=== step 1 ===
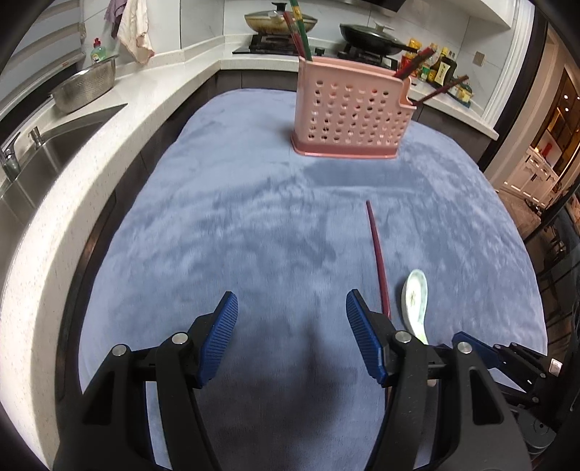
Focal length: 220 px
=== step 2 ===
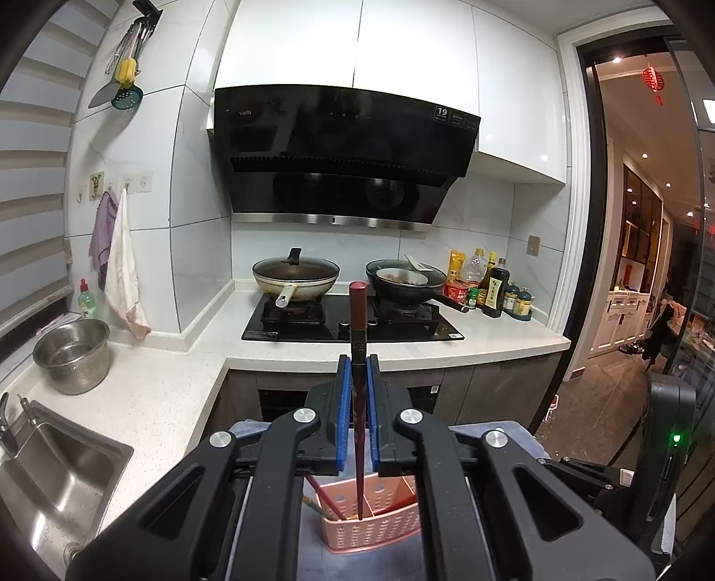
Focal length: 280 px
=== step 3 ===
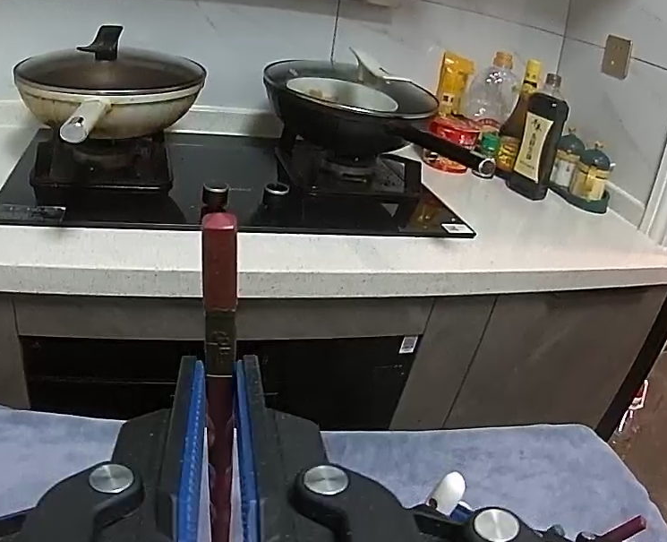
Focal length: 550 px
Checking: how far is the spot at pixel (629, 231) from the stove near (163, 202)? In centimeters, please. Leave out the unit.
98.1
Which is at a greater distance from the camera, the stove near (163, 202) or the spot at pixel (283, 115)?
spot at pixel (283, 115)
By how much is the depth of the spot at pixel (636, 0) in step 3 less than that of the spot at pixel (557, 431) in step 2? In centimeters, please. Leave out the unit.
28.7
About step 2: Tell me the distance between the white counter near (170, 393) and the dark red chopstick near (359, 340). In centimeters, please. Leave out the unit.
63.2
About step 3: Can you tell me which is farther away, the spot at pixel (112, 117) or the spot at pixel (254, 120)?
spot at pixel (254, 120)
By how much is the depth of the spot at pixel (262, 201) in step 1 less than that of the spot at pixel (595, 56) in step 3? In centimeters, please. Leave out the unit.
96.9
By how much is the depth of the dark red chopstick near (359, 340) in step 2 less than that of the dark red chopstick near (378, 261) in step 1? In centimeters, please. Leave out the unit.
11.2
